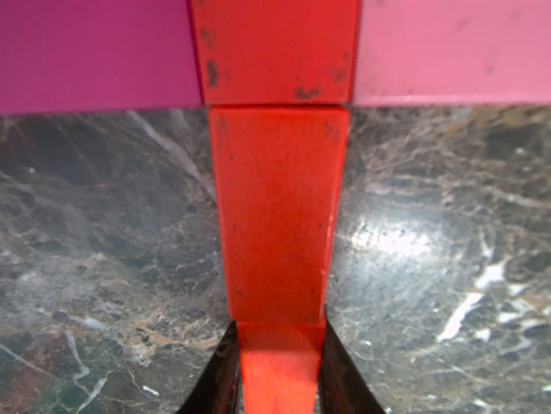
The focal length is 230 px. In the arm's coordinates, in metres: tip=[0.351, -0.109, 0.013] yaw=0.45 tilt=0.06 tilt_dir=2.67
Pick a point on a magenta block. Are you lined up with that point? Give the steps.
Magenta block: at (71, 54)
Spot straight below the gripper: (278, 331)
Error right in the image ≈ -0.039 m
Error up in the image ≈ 0.091 m
Image right, in the arm's axes = (cos(yaw), sin(yaw)) = (cos(0.45), sin(0.45)) = (0.900, 0.435)
Image up, in the arm's axes = (-sin(yaw), cos(yaw)) = (-0.435, 0.900)
Move = error right × image right + error up × image up = -0.039 × (0.900, 0.435) + 0.091 × (-0.435, 0.900) = (-0.075, 0.065) m
New position = tip + move = (0.351, -0.109) + (-0.075, 0.065) = (0.276, -0.044) m
Length of the move = √((-0.075)² + 0.065²) = 0.099 m
Lined up (within 0.02 m)? 0.099 ≥ 0.02, so no
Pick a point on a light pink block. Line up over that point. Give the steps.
Light pink block: at (483, 49)
Spot straight below the gripper: (278, 331)
Error right in the image ≈ 0.039 m
Error up in the image ≈ 0.091 m
Image right, in the arm's axes = (cos(yaw), sin(yaw)) = (cos(0.45), sin(0.45)) = (0.900, 0.435)
Image up, in the arm's axes = (-sin(yaw), cos(yaw)) = (-0.435, 0.900)
Move = error right × image right + error up × image up = 0.039 × (0.900, 0.435) + 0.091 × (-0.435, 0.900) = (-0.004, 0.099) m
New position = tip + move = (0.351, -0.109) + (-0.004, 0.099) = (0.347, -0.010) m
Length of the move = √((-0.004)² + 0.099²) = 0.099 m
Already lined up (within 0.02 m)? 0.099 ≥ 0.02, so no
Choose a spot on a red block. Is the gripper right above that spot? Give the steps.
Red block: at (277, 214)
Spot straight below the gripper: (278, 331)
Error right in the image ≈ 0.001 m
Error up in the image ≈ 0.059 m
Image right, in the arm's axes = (cos(yaw), sin(yaw)) = (cos(0.45), sin(0.45)) = (0.900, 0.435)
Image up, in the arm's axes = (-sin(yaw), cos(yaw)) = (-0.435, 0.900)
Move = error right × image right + error up × image up = 0.001 × (0.900, 0.435) + 0.059 × (-0.435, 0.900) = (-0.025, 0.054) m
New position = tip + move = (0.351, -0.109) + (-0.025, 0.054) = (0.326, -0.055) m
Length of the move = √((-0.025)² + 0.054²) = 0.060 m
Lined up (within 0.02 m)? 0.060 ≥ 0.02, so no
